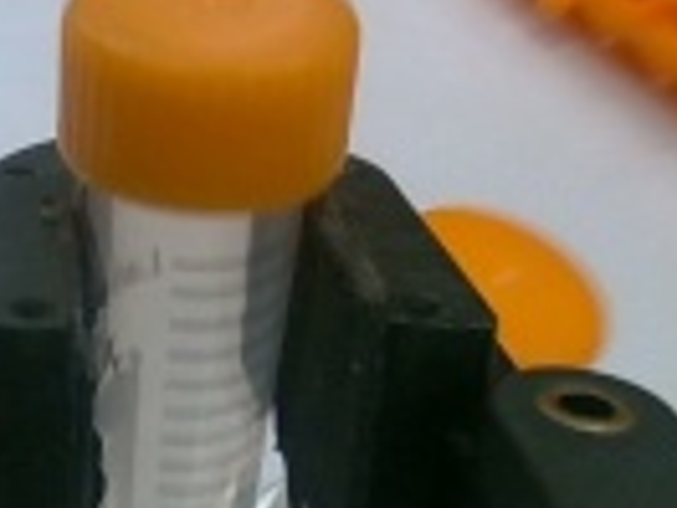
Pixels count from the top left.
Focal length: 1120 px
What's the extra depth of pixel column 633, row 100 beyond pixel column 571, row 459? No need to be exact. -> 31 centimetres
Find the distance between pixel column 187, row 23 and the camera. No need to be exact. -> 9 centimetres
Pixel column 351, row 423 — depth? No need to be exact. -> 8 centimetres
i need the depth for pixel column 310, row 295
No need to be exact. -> 9 centimetres
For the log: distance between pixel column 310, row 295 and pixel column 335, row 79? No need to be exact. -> 2 centimetres
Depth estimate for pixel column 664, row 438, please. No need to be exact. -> 8 centimetres
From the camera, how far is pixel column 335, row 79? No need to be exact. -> 9 centimetres
